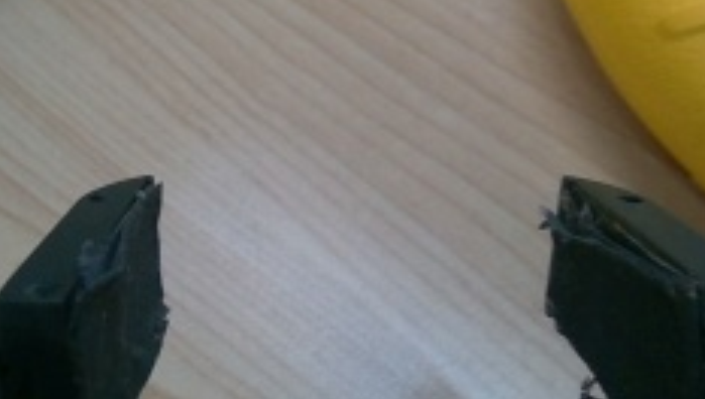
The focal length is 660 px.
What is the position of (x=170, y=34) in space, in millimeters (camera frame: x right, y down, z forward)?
(-55, -50, 195)

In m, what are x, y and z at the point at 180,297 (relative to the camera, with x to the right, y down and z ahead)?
(-0.041, 0.023, 0.153)

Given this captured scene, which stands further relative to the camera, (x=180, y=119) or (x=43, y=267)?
(x=180, y=119)

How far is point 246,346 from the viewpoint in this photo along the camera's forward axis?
0.487 ft

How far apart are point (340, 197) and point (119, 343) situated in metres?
0.096

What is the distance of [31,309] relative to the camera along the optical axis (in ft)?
0.211

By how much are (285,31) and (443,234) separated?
3.15 inches

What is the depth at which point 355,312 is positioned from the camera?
0.154m

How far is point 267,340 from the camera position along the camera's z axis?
15.0 centimetres

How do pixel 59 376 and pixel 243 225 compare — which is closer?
pixel 59 376

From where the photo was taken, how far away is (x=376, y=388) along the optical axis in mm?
146

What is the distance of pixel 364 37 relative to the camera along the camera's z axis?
0.198m

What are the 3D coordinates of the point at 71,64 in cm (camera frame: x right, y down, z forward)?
(-8.3, -4.0, 18.7)

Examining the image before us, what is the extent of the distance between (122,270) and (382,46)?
13.6 centimetres

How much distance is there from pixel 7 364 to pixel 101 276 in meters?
0.013

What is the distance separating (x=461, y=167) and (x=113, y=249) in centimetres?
11.5

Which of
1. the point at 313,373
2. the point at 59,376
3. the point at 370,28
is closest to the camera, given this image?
the point at 59,376

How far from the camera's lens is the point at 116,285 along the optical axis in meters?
0.076

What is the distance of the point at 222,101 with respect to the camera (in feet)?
0.601

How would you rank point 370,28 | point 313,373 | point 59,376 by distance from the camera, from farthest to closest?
point 370,28 > point 313,373 > point 59,376

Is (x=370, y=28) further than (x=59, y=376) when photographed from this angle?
Yes

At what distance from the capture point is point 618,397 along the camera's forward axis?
0.284ft

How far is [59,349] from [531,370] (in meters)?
0.111
